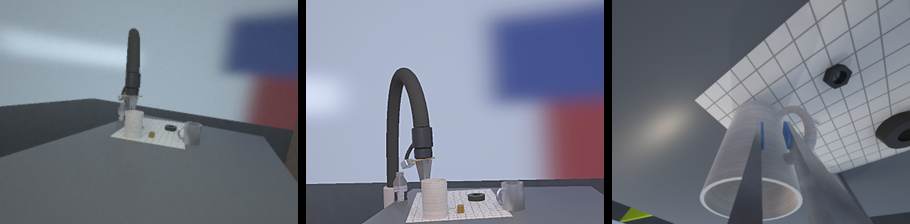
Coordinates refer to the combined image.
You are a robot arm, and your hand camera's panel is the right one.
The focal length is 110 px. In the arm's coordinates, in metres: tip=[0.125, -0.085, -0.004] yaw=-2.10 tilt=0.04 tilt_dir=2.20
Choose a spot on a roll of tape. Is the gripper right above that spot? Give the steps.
Roll of tape: at (894, 130)
Where the gripper would land: (768, 93)
Offset right in the picture ~ 0.197 m
Offset up in the picture ~ -0.058 m
Picture right, in the arm's axes = (cos(yaw), sin(yaw)) = (cos(-2.10), sin(-2.10)) = (-0.505, -0.863)
Picture up, in the arm's axes = (-sin(yaw), cos(yaw)) = (0.863, -0.505)
Move = offset right * picture right + offset up * picture up = 0.197 * (-0.505, -0.863) + (-0.058) * (0.863, -0.505) = (-0.150, -0.141) m
Target = tip + move = (0.125, -0.085) + (-0.150, -0.141) = (-0.025, -0.226) m
Length of the move = sqrt((-0.150)**2 + (-0.141)**2) = 0.206 m
Lined up (within 0.02 m)? 0.206 >= 0.02, so no
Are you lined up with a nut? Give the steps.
Nut: at (841, 77)
Where the gripper would land: (768, 93)
Offset right in the picture ~ 0.096 m
Offset up in the picture ~ 0.022 m
Picture right, in the arm's axes = (cos(yaw), sin(yaw)) = (cos(-2.10), sin(-2.10)) = (-0.505, -0.863)
Picture up, in the arm's axes = (-sin(yaw), cos(yaw)) = (0.863, -0.505)
Move = offset right * picture right + offset up * picture up = 0.096 * (-0.505, -0.863) + 0.022 * (0.863, -0.505) = (-0.029, -0.094) m
Target = tip + move = (0.125, -0.085) + (-0.029, -0.094) = (0.096, -0.179) m
Length of the move = sqrt((-0.029)**2 + (-0.094)**2) = 0.098 m
Lined up (within 0.02 m)? 0.098 >= 0.02, so no
